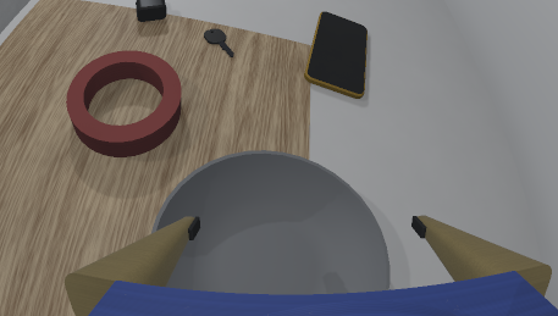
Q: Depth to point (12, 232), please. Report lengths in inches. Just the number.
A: 8
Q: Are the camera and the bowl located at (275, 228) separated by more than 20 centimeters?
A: Yes.
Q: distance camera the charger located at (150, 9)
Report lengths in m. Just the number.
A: 0.35
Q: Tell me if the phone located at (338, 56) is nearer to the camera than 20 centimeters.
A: No.
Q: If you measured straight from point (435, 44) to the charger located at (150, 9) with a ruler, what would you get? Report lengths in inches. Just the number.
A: 17
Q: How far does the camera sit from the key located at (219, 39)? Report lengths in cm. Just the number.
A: 37
